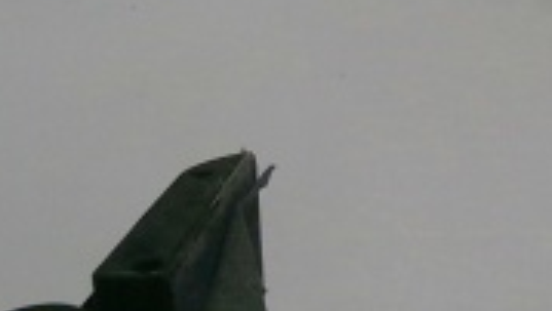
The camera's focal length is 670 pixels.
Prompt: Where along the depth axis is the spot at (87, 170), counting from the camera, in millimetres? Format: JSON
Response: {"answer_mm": 265}

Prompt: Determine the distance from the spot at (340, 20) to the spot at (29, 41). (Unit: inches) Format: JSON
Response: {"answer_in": 6.0}

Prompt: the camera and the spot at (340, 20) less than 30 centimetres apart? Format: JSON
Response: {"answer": false}

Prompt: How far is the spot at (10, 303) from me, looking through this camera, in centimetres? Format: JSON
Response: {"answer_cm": 21.8}

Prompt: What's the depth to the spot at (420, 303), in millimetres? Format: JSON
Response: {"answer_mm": 224}

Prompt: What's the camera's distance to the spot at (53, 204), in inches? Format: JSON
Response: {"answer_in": 9.8}

